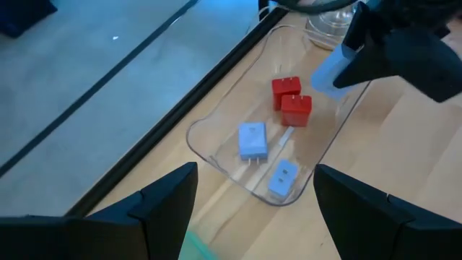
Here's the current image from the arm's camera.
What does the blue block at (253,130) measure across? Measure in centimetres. 4.4cm
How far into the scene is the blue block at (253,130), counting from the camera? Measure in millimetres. 385mm
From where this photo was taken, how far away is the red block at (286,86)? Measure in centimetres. 37.7cm
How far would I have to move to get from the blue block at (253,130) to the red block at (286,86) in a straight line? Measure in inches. 3.5in
